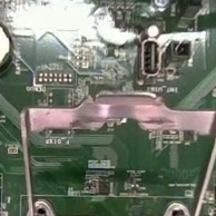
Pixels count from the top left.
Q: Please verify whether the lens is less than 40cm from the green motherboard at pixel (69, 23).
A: yes
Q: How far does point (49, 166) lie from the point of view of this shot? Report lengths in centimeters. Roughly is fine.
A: 18cm
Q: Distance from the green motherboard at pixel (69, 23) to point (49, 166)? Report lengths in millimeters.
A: 60mm
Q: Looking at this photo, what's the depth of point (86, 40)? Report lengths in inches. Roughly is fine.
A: 7in
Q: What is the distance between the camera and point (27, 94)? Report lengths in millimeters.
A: 182mm
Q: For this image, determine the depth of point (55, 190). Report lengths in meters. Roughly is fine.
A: 0.18m
